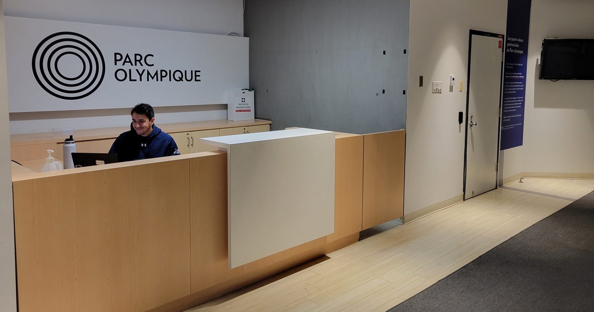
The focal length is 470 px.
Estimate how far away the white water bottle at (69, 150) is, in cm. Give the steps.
Edge pixels: (70, 135), (70, 168)
Real size: about 26.0 cm
Apparent size = 168 - 135 = 33 px
Distance = focal length * real size / apparent size = 470 * 26.0 / 33 = 370.3 cm
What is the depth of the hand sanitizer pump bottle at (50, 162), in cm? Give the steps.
Edge pixels: (51, 149), (51, 171)
Real size: about 14.7 cm
Apparent size = 171 - 149 = 22 px
Distance = focal length * real size / apparent size = 470 * 14.7 / 22 = 314.0 cm
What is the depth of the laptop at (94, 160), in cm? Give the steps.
Edge pixels: (72, 160), (118, 160)
Real size: about 31.2 cm
Apparent size = 118 - 72 = 46 px
Distance = focal length * real size / apparent size = 470 * 31.2 / 46 = 318.8 cm
